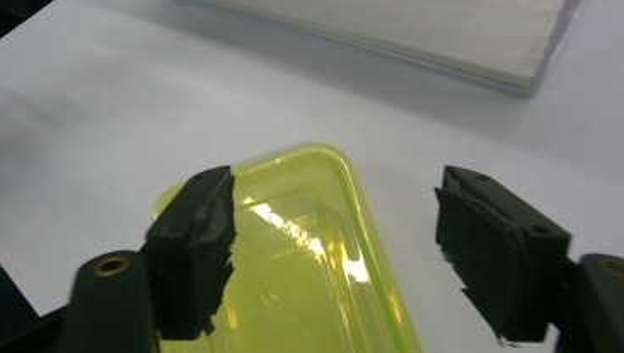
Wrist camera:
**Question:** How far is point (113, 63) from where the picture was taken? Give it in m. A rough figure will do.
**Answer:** 0.38

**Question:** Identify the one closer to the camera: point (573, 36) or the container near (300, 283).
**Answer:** container near (300, 283)

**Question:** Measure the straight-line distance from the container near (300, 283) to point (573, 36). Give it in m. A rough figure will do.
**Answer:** 0.26

